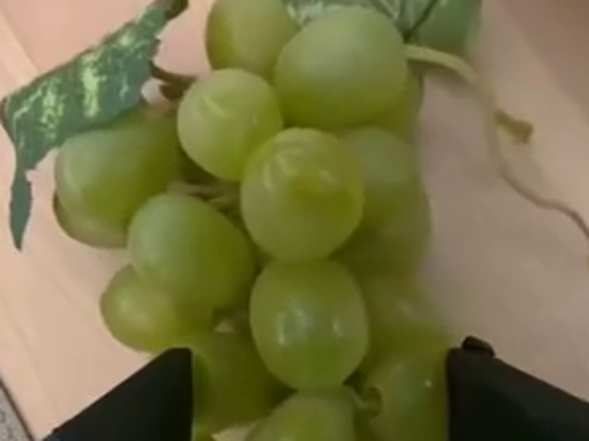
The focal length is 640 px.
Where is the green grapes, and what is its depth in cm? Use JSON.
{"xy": [298, 290], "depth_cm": 9.2}
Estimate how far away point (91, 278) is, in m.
0.14
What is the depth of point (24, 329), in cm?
13.9
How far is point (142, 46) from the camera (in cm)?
10.1
